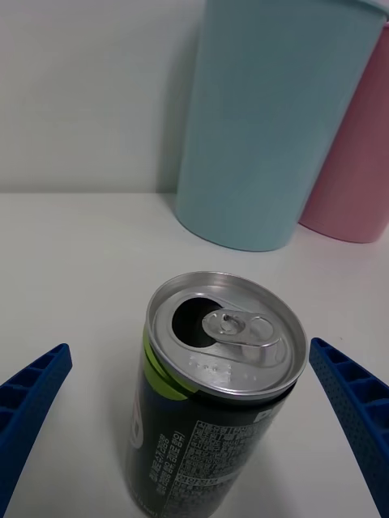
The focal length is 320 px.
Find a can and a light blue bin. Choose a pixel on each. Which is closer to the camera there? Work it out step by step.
Can: at (212, 367), depth ≈ 9.0 cm
Light blue bin: at (267, 99), depth ≈ 26.5 cm
Comparison: 9.0 < 26.5
Answer: can
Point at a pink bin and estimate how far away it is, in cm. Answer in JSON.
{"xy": [352, 189], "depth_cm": 37.8}
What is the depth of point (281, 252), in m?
0.366
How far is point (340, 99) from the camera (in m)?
0.274
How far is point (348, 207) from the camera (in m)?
0.390
